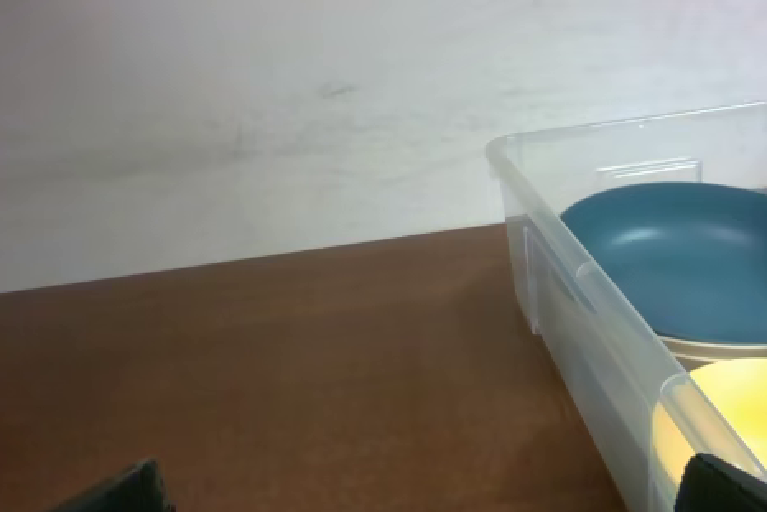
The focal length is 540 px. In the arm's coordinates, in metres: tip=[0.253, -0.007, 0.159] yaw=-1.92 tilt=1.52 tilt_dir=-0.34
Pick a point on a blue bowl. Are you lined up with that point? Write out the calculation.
Blue bowl: pixel (736, 269)
Where the gripper would land, going straight down: below the picture
Error right in the picture ≈ 0.224 m
Error up in the picture ≈ 0.301 m
Picture right, in the arm's axes = (cos(yaw), sin(yaw)) = (cos(-1.92), sin(-1.92)) = (-0.342, -0.940)
Picture up, in the arm's axes = (-sin(yaw), cos(yaw)) = (0.940, -0.342)
Move = error right · picture right + error up · picture up = 0.224 · (-0.342, -0.940) + 0.301 · (0.940, -0.342) = (0.206, -0.314) m
Target = tip + move = (0.253, -0.007) + (0.206, -0.314) = (0.459, -0.321) m
Length of the move = √(0.206² + (-0.314)²) = 0.376 m
Lined up (within 0.02 m)? 0.376 ≥ 0.02, so no
